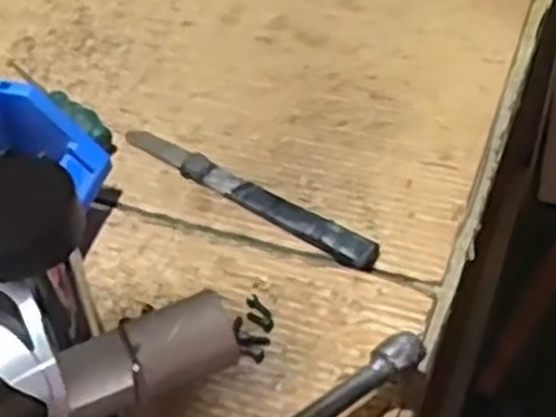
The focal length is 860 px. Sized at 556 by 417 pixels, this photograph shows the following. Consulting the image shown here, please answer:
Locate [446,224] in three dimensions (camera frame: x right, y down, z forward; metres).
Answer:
(0.099, 0.009, 0.510)

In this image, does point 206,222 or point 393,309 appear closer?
point 393,309

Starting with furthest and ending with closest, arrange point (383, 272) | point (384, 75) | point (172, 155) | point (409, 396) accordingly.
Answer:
point (384, 75), point (172, 155), point (383, 272), point (409, 396)

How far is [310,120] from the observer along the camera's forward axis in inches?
23.04

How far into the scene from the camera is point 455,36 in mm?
652

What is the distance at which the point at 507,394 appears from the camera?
4.184ft

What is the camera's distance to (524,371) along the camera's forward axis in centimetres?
130.5

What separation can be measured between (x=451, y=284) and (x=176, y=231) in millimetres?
163

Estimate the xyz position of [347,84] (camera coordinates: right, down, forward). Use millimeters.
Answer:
(49, -88, 612)

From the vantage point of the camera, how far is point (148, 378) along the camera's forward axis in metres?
0.240

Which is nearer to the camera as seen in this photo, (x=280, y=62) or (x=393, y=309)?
(x=393, y=309)

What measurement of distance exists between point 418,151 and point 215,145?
0.431 feet

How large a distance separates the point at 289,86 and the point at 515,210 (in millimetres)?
915

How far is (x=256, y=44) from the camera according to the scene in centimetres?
65.1

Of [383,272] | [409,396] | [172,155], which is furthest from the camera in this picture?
[172,155]

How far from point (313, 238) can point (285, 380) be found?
9.8cm

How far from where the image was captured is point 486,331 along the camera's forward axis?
132.5 cm

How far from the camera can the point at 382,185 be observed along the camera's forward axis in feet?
1.750

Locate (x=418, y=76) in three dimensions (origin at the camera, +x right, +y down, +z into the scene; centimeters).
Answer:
(10.0, -9.4, 61.4)

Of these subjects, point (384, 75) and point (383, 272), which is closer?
point (383, 272)

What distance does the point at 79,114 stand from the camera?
56.5cm

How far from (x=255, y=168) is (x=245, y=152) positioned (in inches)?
0.73

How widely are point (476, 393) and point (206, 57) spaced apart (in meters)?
0.798
